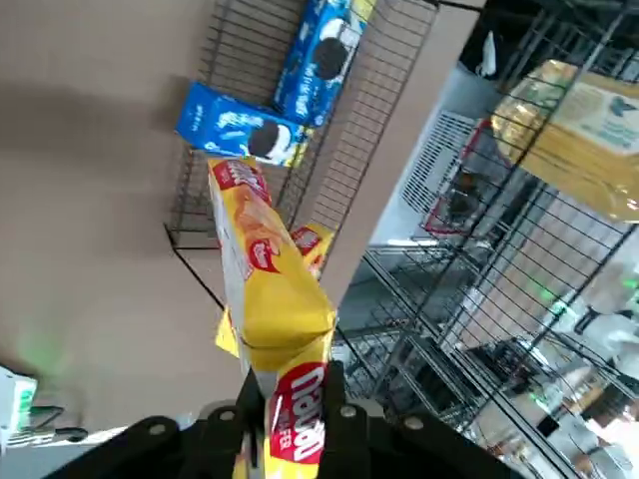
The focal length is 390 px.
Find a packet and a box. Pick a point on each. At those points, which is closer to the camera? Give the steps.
Packet: at (283, 319), depth: about 11.6 cm
Box: at (218, 124), depth: about 41.4 cm
Compare the depths: 11.6 < 41.4
Closer: packet
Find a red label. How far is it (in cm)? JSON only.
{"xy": [232, 174], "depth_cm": 20.8}
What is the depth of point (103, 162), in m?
0.489
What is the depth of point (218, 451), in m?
0.086
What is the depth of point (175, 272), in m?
0.637
